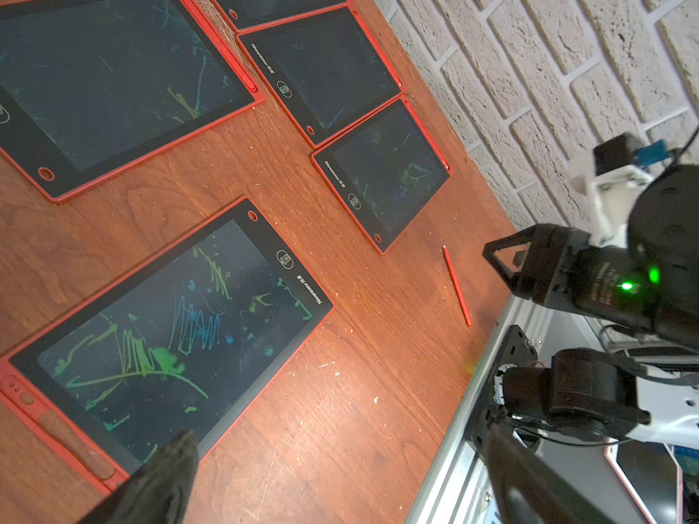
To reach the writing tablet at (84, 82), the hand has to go left.
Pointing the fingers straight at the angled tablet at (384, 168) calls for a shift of 0.054 metres right and 0.023 metres up.
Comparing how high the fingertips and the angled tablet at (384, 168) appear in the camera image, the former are lower.
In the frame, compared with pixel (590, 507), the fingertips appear higher.
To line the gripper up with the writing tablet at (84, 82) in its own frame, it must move 0.109 metres up.
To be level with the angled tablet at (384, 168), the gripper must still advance 0.351 metres.
